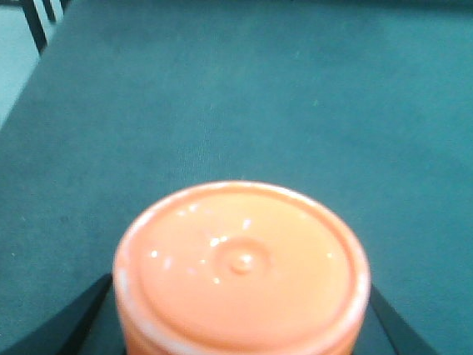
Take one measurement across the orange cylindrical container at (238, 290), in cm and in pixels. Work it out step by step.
True size ≈ 4.6 cm
Edges: (115, 290), (369, 290)
Size in the image = 369 − 115 = 254 px
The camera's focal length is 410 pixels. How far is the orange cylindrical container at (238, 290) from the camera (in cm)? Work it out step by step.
Depth = focal length × true size / size in the image = 410 × 4.6 / 254 = 7.4 cm
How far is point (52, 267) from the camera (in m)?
0.419
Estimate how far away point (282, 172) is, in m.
0.503
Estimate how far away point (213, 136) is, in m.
0.539
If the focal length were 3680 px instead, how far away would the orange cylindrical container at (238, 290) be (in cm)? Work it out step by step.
Depth = focal length × true size / size in the image = 3680 × 4.6 / 254 = 66.6 cm
